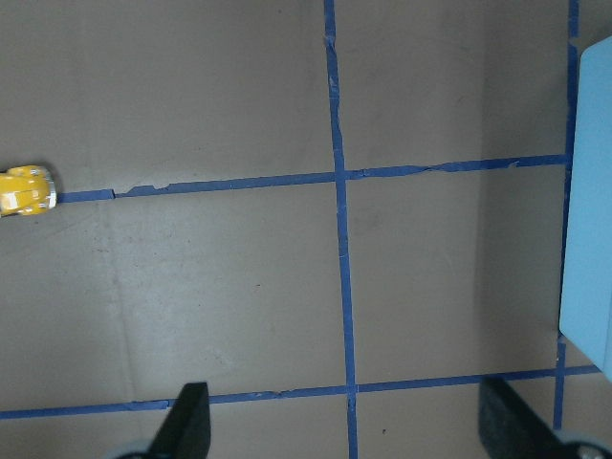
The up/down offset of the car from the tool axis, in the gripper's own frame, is 6 cm up.
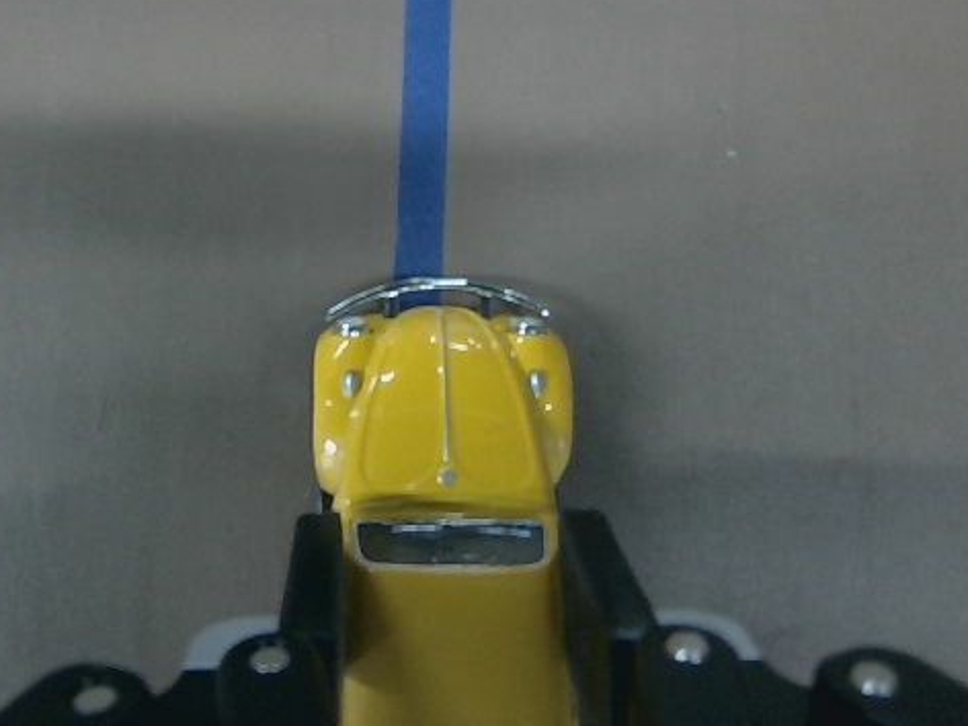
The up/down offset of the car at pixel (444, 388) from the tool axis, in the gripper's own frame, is 3 cm up.
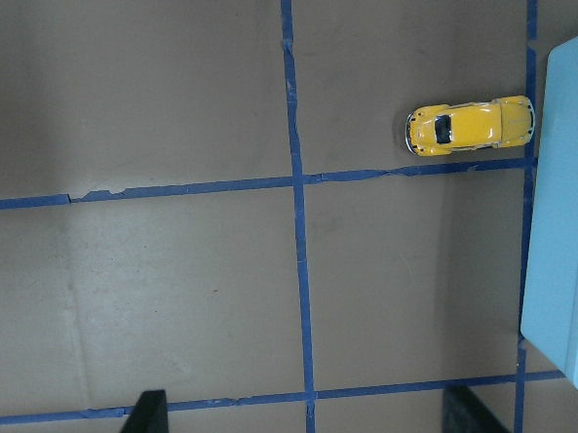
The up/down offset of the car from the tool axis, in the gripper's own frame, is 13 cm up.
